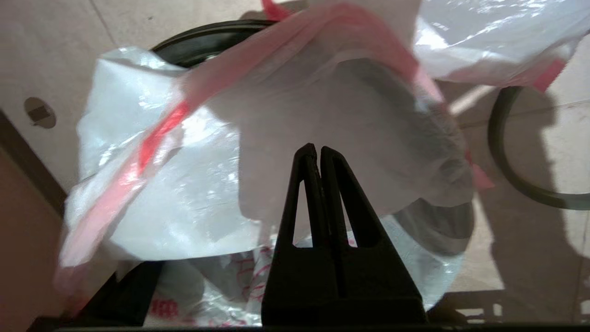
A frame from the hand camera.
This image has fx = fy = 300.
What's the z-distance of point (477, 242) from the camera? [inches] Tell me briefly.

The depth of point (477, 242) is 19.1 inches.

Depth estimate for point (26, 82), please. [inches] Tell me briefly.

In camera coordinates, point (26, 82) has a depth of 20.7 inches.

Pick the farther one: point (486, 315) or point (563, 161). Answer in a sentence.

Between point (486, 315) and point (563, 161), the greater distance from the camera belongs to point (486, 315).

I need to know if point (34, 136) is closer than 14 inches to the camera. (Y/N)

N.

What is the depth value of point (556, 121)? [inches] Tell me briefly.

The camera's distance to point (556, 121) comes out to 14.5 inches.

